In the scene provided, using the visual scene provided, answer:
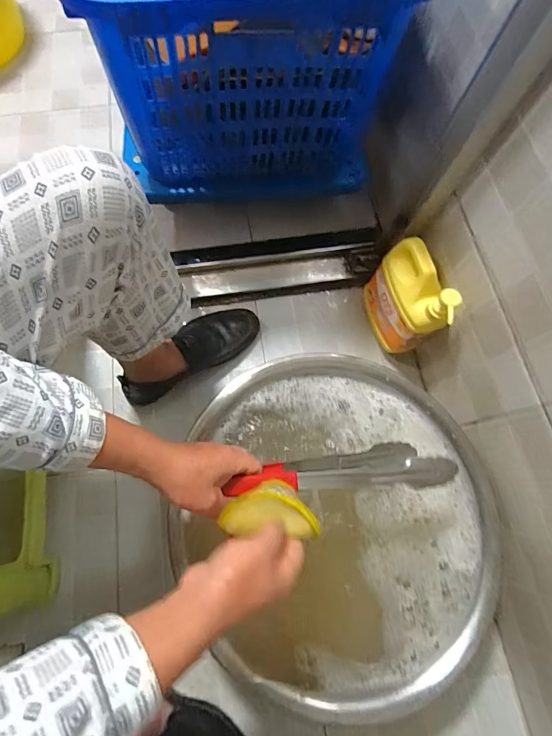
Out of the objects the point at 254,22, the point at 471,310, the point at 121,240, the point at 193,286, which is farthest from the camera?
the point at 193,286

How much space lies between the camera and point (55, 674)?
332mm

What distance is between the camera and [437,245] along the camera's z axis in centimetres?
66.6

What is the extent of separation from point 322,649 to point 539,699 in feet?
1.028

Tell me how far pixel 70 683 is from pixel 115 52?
63.8cm

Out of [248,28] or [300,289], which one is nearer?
[248,28]

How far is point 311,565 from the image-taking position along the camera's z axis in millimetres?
629

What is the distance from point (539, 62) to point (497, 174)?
0.127m

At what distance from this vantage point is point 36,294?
13.77 inches

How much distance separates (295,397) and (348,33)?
51.7 centimetres

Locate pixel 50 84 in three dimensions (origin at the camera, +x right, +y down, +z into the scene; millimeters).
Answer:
(-587, -742, 912)

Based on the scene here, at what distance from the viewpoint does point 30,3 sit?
970 millimetres

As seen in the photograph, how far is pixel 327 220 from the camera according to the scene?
85.2cm

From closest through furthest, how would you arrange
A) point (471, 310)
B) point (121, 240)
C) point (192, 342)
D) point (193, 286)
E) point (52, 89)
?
1. point (121, 240)
2. point (471, 310)
3. point (192, 342)
4. point (193, 286)
5. point (52, 89)

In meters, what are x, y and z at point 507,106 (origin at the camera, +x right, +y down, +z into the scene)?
(0.269, -0.317, 0.480)

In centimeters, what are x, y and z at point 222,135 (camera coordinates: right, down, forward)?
(-9.0, -38.3, 61.0)

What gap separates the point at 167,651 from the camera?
36.7cm

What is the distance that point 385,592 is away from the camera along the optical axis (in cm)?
63.7

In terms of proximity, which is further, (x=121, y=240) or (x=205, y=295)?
(x=205, y=295)

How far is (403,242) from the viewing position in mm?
672

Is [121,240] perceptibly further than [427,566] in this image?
No

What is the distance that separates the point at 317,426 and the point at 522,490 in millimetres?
276

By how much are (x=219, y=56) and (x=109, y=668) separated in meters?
0.642
